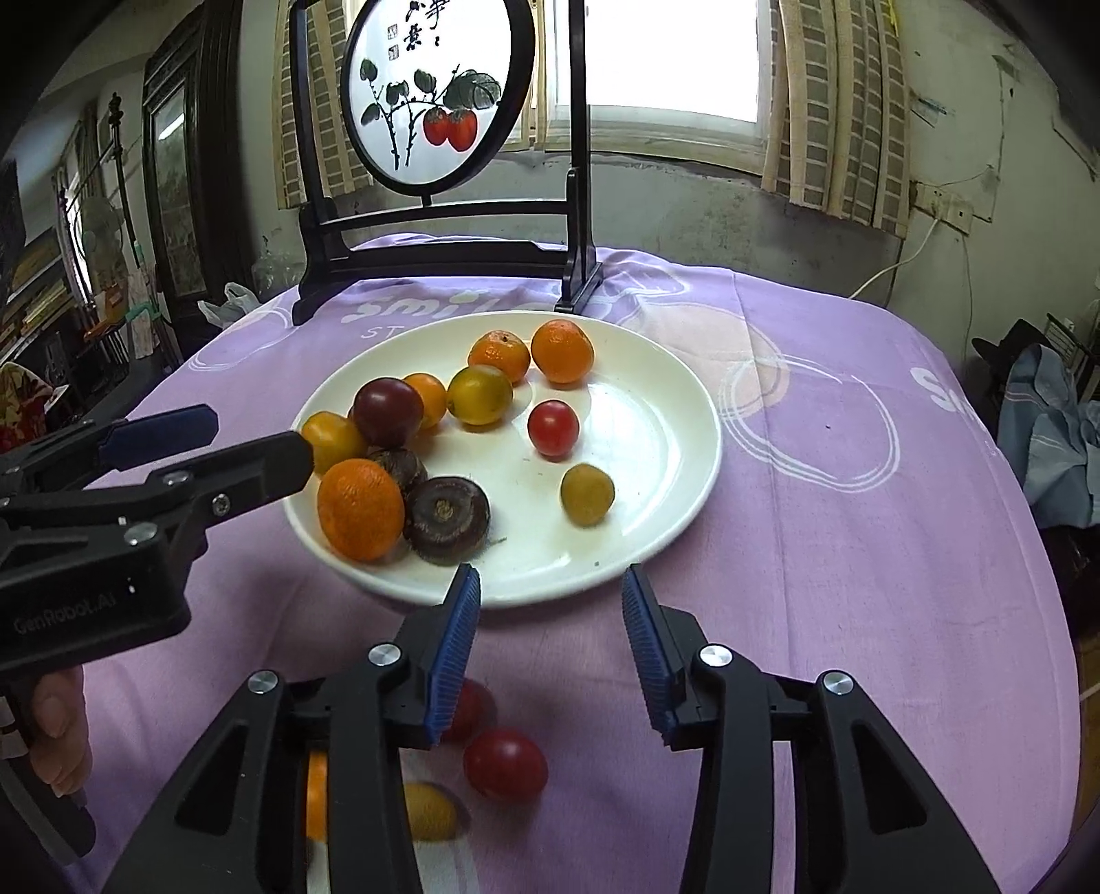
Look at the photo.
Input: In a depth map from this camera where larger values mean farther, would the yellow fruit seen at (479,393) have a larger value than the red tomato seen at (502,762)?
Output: yes
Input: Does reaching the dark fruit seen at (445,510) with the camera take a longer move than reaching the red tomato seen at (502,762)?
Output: yes
